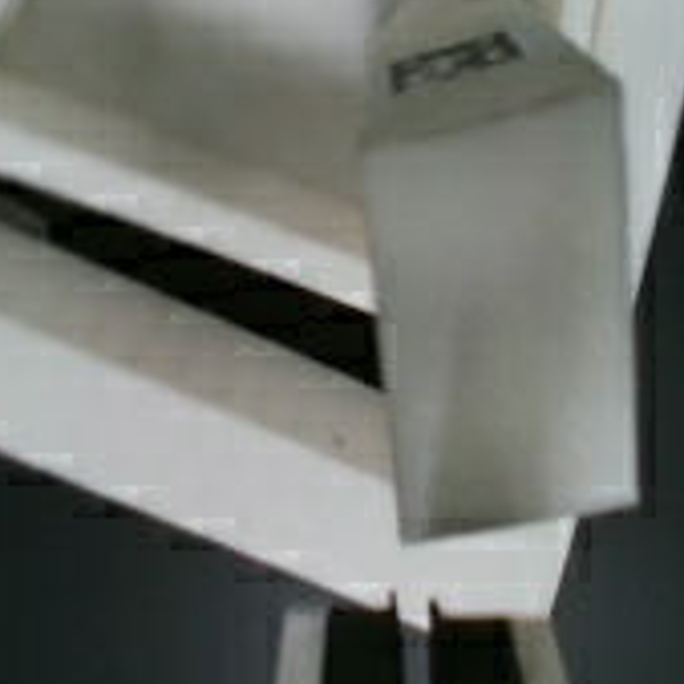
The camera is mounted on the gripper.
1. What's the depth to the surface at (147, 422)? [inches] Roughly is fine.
6
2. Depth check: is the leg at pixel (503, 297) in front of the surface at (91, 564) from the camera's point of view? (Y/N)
Y
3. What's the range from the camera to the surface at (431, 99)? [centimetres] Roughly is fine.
9
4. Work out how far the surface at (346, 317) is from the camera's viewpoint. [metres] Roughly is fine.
0.17
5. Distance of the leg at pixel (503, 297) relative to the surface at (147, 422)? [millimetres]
99
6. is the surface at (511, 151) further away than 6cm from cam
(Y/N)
Y
